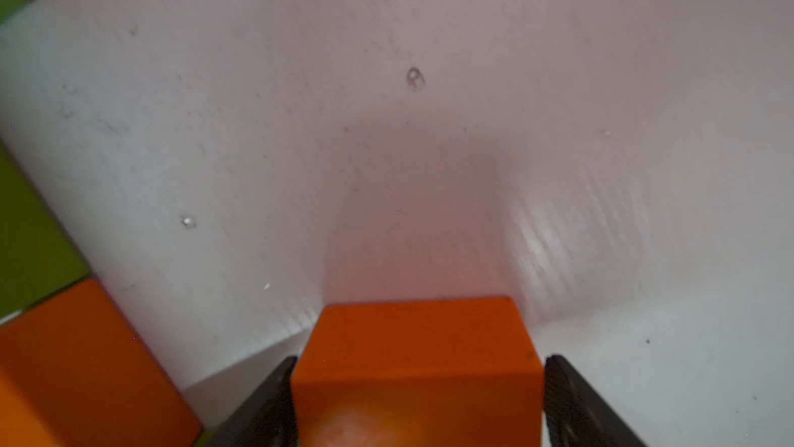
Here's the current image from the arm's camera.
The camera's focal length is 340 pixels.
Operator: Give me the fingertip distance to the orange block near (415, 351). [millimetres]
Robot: That's about 16mm.
